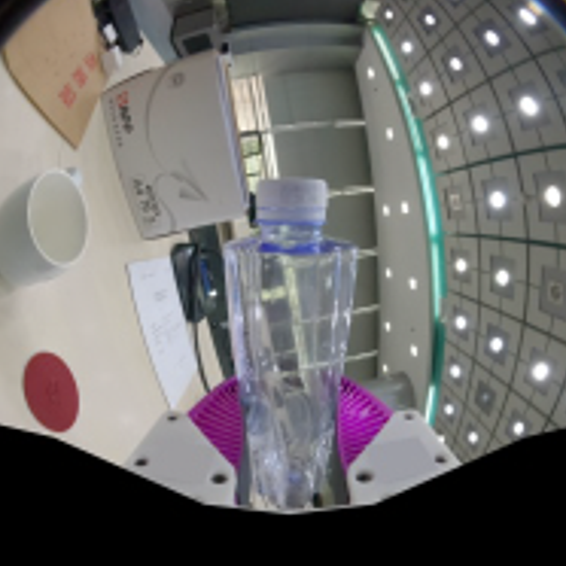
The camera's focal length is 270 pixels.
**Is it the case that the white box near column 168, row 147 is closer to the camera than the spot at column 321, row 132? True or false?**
true

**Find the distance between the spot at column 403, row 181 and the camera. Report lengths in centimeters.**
364.1 cm

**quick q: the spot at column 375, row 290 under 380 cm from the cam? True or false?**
false

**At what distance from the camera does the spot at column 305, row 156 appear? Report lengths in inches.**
186.9 in

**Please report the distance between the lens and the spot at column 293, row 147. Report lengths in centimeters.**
466.5 cm

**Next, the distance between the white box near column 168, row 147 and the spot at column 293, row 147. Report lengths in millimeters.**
4927 mm

